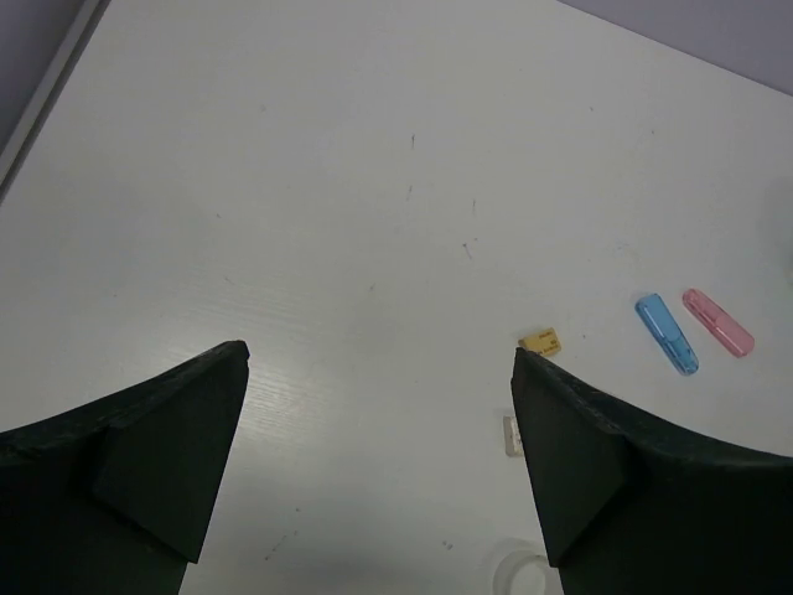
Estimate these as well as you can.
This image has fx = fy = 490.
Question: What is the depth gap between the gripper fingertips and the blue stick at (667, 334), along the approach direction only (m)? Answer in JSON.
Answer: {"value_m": 0.19}

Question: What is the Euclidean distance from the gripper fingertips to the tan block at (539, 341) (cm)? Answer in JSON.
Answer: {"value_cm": 31}

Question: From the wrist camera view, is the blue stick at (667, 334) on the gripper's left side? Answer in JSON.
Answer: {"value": false}

